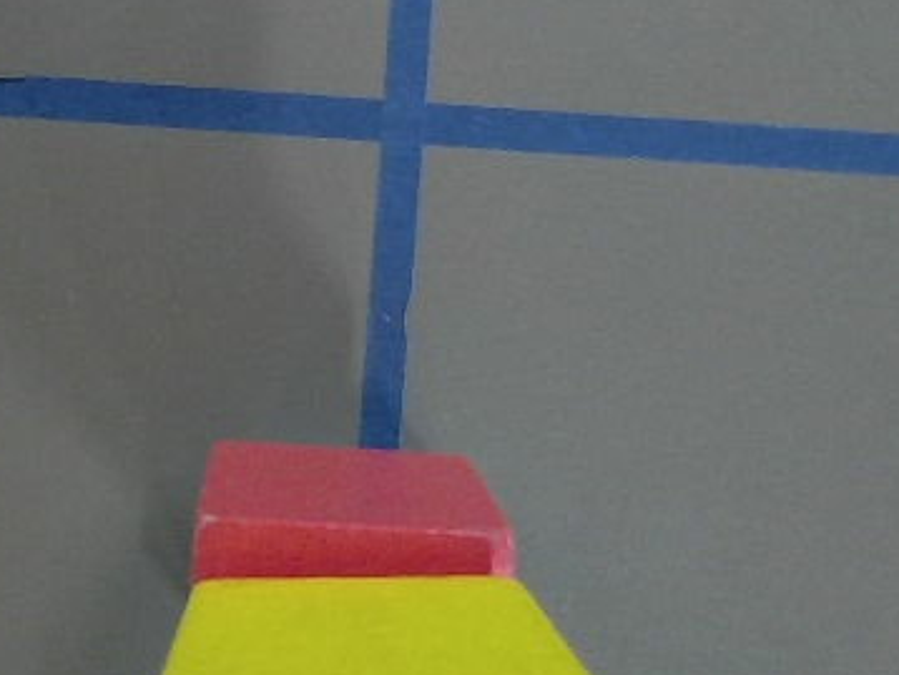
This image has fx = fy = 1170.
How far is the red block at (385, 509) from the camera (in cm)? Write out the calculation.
Actual size ≈ 5.4 cm
Opposite edges: (199, 511), (500, 509)
Size in pixels = √((500 − 199)² + (511 − 509)²) = 301 px
Distance = focal length × actual size ÷ size in pixels = 1170 × 5.4 ÷ 301 = 21.0 cm
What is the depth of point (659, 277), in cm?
27.7
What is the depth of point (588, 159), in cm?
27.5
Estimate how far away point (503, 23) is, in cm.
27.3
